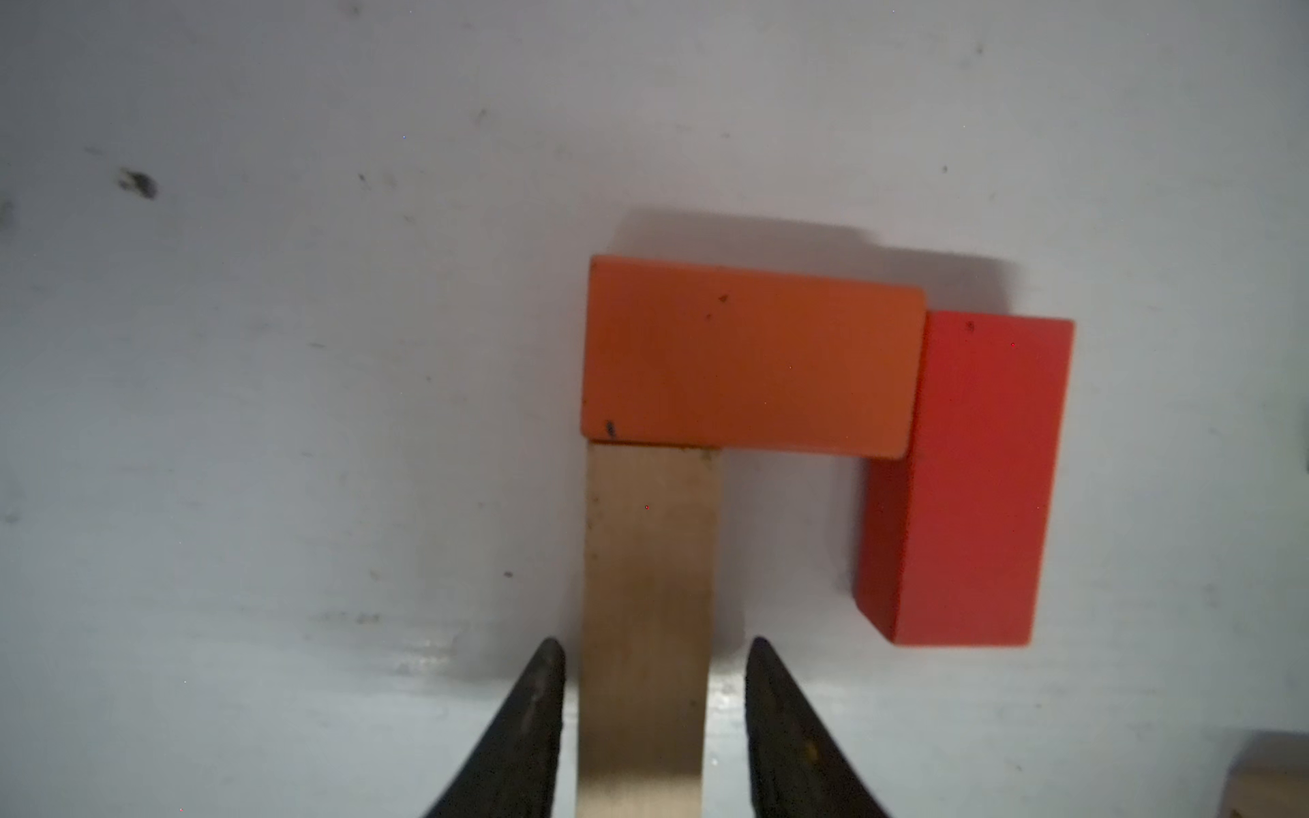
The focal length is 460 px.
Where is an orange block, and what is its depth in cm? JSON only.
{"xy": [750, 358], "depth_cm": 8.0}
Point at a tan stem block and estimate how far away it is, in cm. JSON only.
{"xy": [649, 602], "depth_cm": 8.4}
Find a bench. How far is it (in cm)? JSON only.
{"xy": [283, 425], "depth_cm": 8.9}
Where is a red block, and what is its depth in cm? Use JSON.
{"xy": [963, 481], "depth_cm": 8.5}
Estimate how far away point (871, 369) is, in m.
0.08
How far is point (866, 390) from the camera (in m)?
0.08
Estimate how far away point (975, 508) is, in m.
0.09
